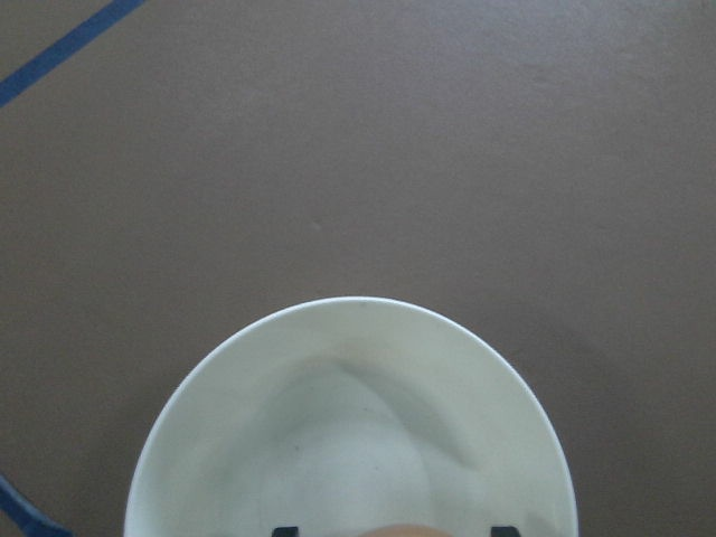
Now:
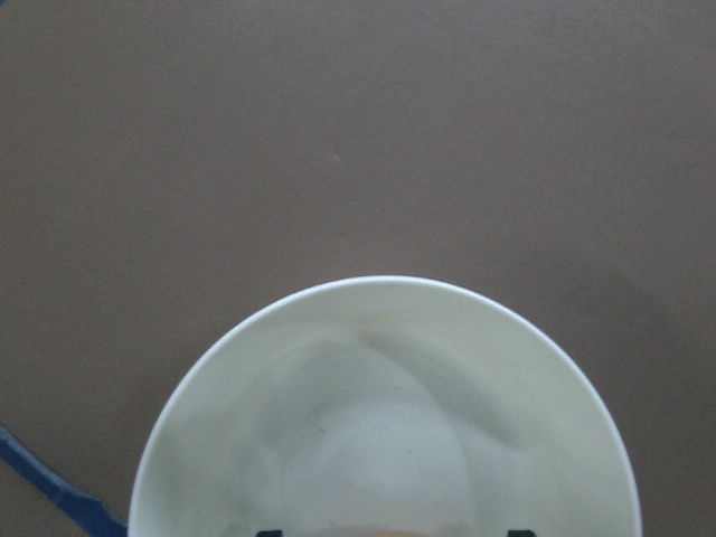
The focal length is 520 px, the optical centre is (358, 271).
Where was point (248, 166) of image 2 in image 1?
[240, 229]
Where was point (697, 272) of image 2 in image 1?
[622, 341]
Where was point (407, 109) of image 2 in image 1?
[380, 191]
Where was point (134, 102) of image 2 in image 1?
[145, 169]
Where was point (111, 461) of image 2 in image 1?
[85, 492]
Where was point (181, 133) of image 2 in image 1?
[183, 198]
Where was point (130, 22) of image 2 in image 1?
[148, 104]
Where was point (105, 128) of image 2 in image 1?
[116, 188]
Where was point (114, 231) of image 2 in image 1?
[114, 277]
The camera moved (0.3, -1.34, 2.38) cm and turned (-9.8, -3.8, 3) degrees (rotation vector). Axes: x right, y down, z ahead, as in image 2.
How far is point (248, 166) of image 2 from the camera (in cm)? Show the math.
Match in image 1: (240, 229)
Lens distortion: small
Corrected for the turn = (240, 229) rotated by (9.8, 3.8, -3) degrees = (269, 144)
Disparity in y = 144 - 166 = -22 px
Pixels from centre = 144 - 271 = -127 px
Depth = (focal length * move down - pixels from centre * move ahead) / disparity = (520 * (-1.34) - (-127) * 2.38) / (-22) = (-696.8 - (-302.26)) / (-22) = -394.54 / (-22) = 17.9 cm
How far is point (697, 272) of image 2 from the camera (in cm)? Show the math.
Match in image 1: (622, 341)
Lens distortion: small
Corrected for the turn = (622, 341) rotated by (9.8, 3.8, -3) degrees = (666, 237)
Disparity in y = 237 - 272 = -35 px
Pixels from centre = 237 - 271 = -34 px
Depth = (focal length * move down - pixels from centre * move ahead) / disparity = (520 * (-1.34) - (-34) * 2.38) / (-35) = (-696.8 - (-80.92)) / (-35) = -615.88 / (-35) = 17.6 cm
